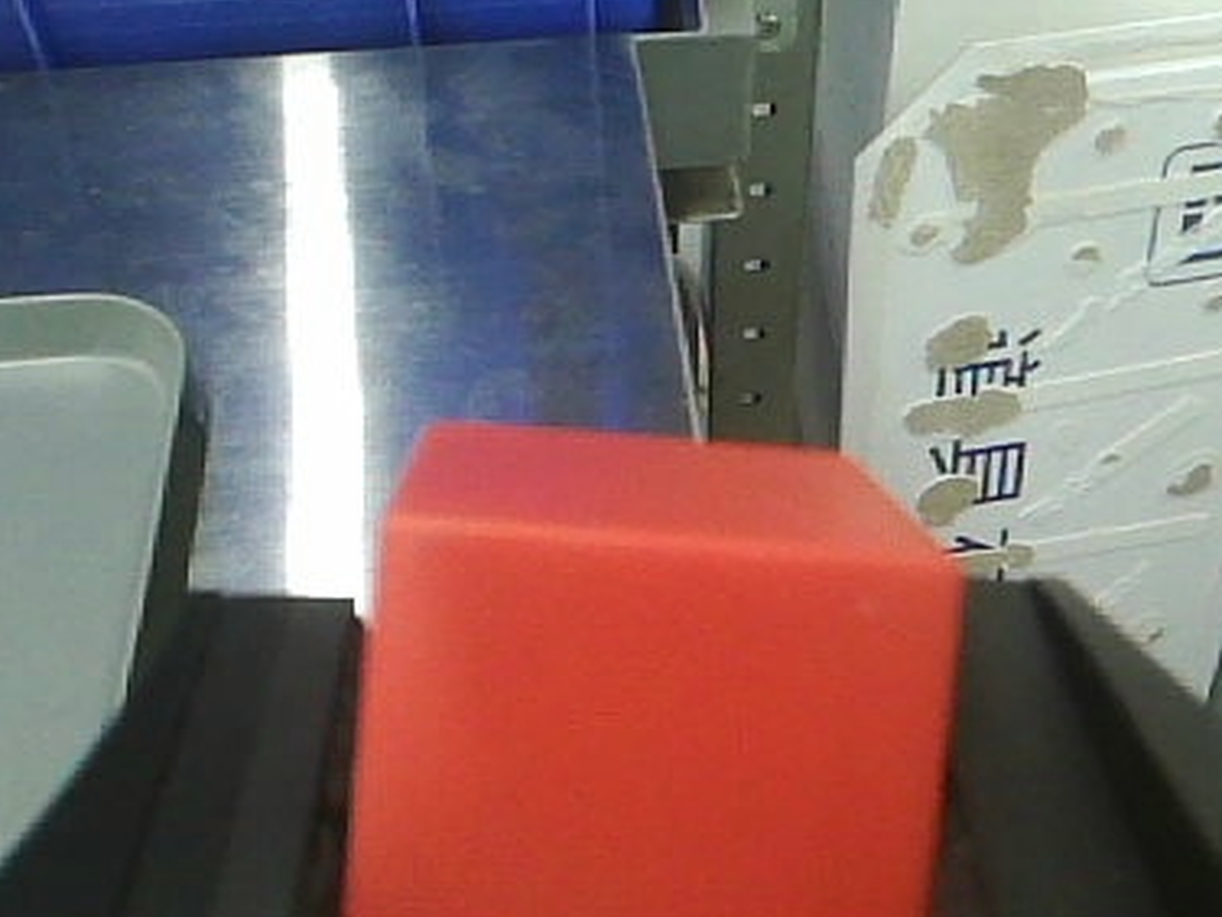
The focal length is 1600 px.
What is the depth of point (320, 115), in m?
0.547
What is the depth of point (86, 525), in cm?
40.9
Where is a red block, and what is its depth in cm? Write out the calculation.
Location: (661, 671)
Edge pixels: (358, 750), (941, 795)
Span in pixels = sqrt((941 - 358)**2 + (795 - 750)**2) = 585 px
Physical span ~ 3.3 cm
Distance from the camera = focal length * physical span / span in pixels = 1600 * 3.3 / 585 = 9.0 cm
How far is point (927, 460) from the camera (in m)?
1.037
